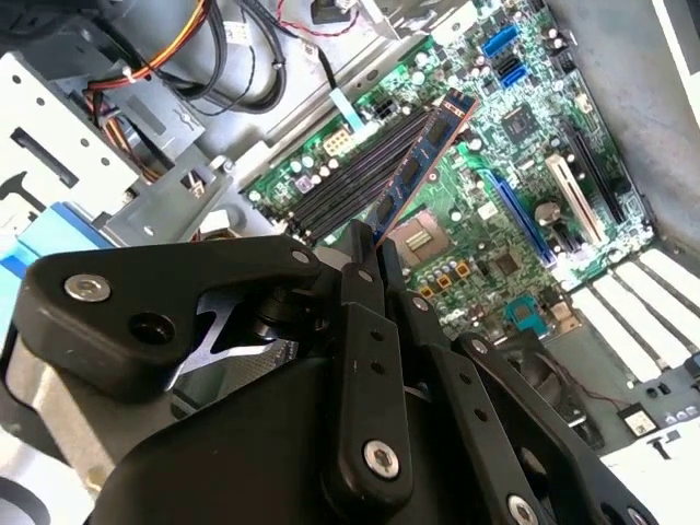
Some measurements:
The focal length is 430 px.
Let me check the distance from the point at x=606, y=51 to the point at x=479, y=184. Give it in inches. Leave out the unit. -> 4.4
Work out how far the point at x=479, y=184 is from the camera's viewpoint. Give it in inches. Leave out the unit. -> 12.8
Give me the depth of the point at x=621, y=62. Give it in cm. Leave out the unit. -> 24.6
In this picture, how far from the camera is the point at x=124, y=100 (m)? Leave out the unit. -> 0.265
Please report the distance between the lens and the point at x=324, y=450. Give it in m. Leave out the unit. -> 0.067
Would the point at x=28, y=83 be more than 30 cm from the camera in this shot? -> No.
